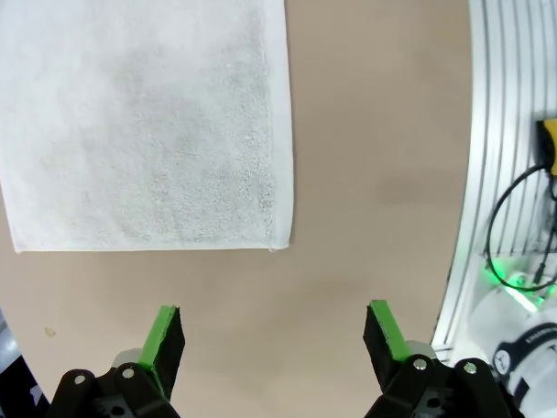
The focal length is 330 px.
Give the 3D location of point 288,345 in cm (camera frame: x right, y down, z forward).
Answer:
(1.1, 14.9, 34.5)

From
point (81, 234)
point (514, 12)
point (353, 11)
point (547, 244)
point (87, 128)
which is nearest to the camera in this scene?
point (353, 11)

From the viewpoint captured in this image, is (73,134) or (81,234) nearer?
(73,134)

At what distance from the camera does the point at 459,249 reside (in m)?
0.45

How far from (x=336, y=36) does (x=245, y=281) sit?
240mm

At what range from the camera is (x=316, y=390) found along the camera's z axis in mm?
368

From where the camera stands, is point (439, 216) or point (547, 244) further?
point (547, 244)

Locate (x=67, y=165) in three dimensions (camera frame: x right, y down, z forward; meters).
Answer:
(-0.211, -0.045, 0.286)

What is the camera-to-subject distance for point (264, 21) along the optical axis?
0.24m

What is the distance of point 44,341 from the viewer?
0.37 metres

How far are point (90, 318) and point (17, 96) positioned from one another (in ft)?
0.90

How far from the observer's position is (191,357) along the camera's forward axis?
0.36m

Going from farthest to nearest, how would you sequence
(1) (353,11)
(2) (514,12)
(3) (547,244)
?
(3) (547,244) → (2) (514,12) → (1) (353,11)

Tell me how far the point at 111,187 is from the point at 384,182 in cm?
25.5

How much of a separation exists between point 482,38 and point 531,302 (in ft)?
1.29

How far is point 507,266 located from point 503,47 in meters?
0.34

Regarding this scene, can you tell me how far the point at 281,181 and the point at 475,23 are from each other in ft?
1.18

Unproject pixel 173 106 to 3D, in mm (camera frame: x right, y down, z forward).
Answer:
(-90, -89, 268)

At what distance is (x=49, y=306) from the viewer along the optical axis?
0.35 m

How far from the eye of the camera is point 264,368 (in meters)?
0.36

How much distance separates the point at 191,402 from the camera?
38.6 cm

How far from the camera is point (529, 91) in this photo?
0.37 metres

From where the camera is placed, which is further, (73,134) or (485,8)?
(485,8)
